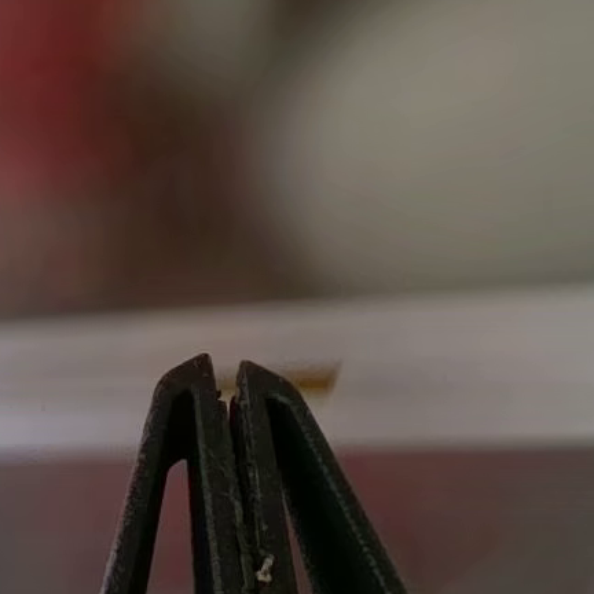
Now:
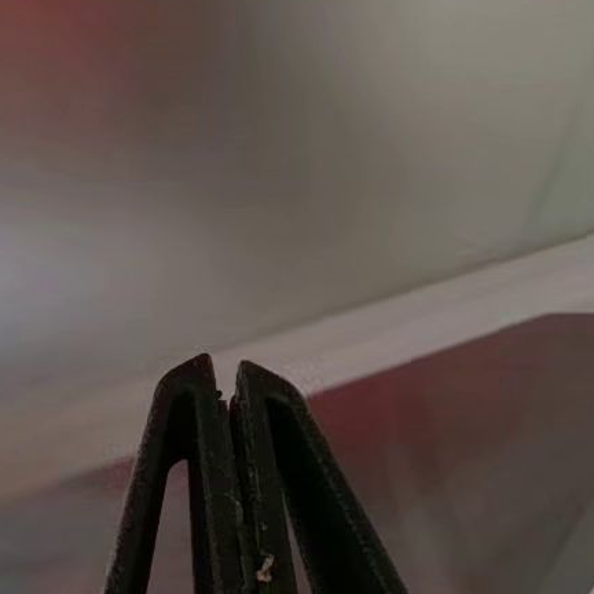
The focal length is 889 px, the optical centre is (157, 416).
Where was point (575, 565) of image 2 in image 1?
out of view
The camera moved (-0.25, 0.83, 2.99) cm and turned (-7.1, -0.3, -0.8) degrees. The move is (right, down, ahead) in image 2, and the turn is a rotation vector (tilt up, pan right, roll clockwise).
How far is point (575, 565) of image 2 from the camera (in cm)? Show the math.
Match in image 1: out of view, so can't triangulate
Depth by eye ≈ 60.5 cm
